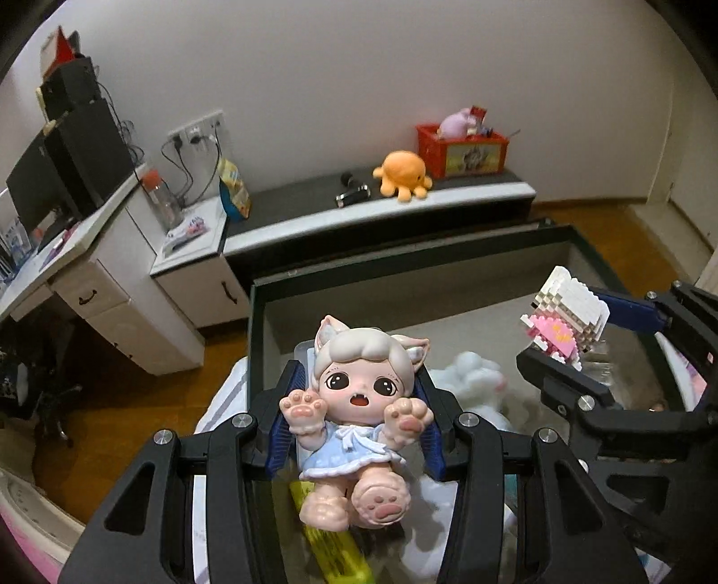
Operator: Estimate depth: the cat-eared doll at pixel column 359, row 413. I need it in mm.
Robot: 86 millimeters.
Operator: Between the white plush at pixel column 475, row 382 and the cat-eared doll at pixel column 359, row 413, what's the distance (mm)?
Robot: 68 millimeters.
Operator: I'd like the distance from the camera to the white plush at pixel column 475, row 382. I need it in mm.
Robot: 121 millimeters.
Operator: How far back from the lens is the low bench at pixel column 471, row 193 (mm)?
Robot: 851 millimeters.
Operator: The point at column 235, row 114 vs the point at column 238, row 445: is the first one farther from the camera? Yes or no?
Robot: Yes.
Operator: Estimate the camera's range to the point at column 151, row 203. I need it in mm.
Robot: 808 millimeters.
